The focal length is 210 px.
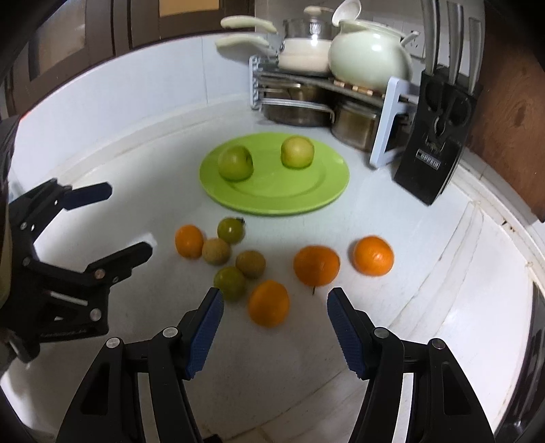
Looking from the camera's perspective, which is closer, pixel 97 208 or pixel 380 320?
pixel 380 320

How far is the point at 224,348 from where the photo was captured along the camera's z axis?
0.151 meters

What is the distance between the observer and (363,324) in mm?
80

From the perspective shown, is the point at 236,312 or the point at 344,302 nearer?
the point at 344,302

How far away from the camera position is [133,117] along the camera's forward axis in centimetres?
36.2

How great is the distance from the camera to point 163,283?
0.187 meters

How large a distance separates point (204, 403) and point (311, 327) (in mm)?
111

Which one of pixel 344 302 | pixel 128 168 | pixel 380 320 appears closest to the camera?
pixel 344 302

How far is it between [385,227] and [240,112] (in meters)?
0.493

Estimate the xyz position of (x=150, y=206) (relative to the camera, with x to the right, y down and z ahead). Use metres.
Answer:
(-0.179, -0.040, 0.262)

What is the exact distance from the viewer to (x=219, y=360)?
144 mm

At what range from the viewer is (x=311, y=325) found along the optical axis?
0.544 feet

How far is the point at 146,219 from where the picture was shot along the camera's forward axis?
0.245 metres

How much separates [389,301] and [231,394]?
0.542ft

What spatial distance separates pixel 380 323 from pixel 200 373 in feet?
0.534

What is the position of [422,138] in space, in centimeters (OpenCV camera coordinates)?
(22.3, -14.5, 23.6)

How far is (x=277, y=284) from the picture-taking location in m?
0.164
